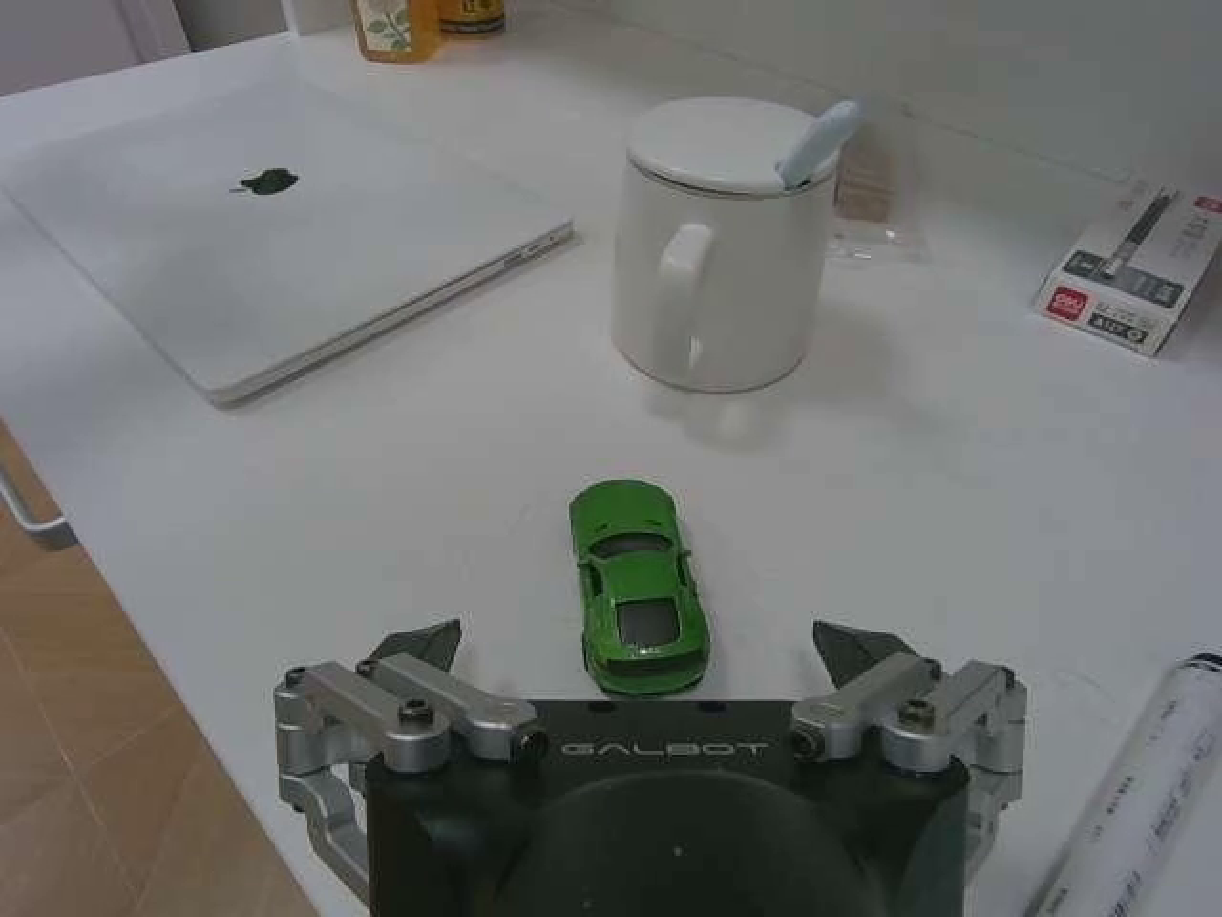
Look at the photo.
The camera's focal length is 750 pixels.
est. length of the white mug (millimetres): 123
more remote of the green toy car and the white mug: white mug
width across the white mug (millimetres): 85
